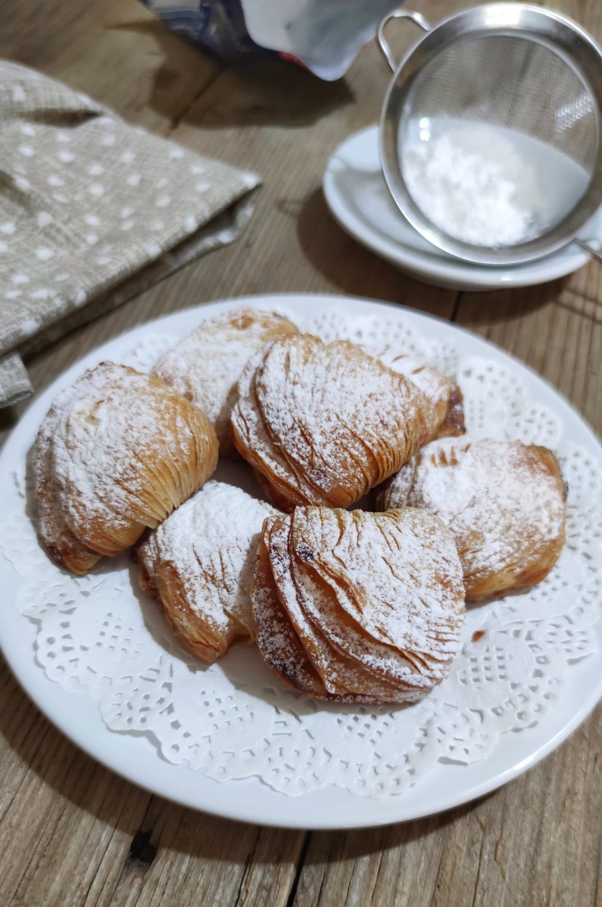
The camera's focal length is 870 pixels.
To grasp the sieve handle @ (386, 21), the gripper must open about 2.8 centimetres.
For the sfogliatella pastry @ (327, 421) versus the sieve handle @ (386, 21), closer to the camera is the sfogliatella pastry.
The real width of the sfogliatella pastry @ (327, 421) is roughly 8.3 centimetres.
